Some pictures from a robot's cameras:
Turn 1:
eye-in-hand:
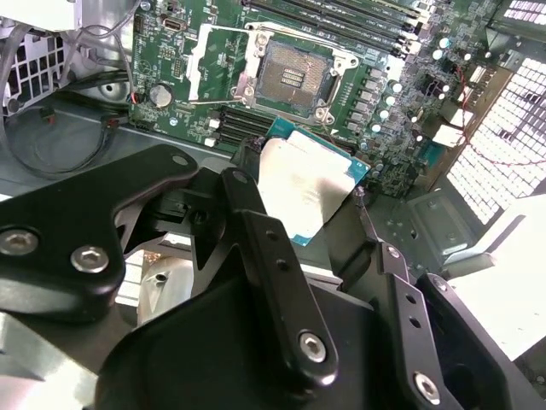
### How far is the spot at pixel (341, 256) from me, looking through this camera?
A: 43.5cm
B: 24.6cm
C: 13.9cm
C

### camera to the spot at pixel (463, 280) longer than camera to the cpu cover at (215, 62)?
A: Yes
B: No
B

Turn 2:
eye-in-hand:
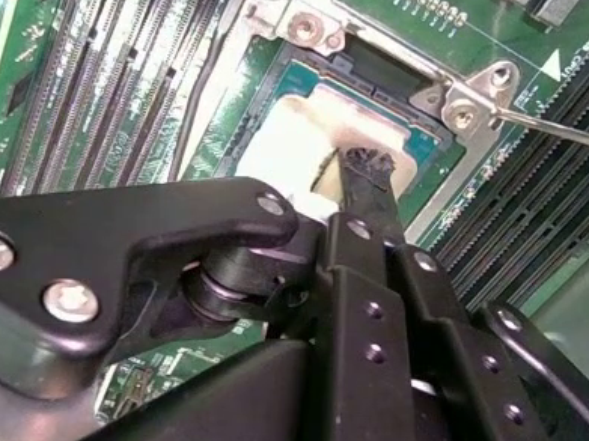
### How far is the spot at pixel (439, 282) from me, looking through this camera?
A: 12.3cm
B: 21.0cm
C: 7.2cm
A

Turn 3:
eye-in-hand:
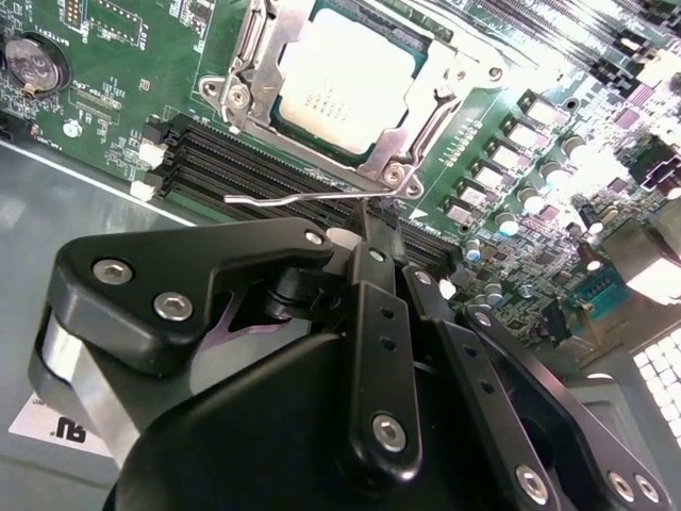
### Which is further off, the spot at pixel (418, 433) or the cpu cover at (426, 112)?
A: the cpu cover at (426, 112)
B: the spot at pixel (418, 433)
A

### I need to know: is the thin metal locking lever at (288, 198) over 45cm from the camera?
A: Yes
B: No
B

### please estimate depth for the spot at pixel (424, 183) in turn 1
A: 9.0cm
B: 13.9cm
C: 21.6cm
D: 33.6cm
D

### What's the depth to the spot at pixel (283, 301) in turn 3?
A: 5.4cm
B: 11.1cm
B

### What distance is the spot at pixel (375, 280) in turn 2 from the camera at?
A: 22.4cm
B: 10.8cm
B

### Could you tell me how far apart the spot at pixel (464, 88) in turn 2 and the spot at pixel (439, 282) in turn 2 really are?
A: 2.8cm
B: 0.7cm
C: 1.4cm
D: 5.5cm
D

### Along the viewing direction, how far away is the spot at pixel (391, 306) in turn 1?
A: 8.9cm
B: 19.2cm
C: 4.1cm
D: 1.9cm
A

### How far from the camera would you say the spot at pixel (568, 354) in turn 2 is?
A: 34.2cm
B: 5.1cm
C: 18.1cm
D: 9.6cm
C

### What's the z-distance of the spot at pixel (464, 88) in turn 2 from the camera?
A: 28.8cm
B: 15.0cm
B

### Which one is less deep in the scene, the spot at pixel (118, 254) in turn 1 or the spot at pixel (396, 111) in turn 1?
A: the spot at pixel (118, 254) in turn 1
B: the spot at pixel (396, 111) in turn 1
A

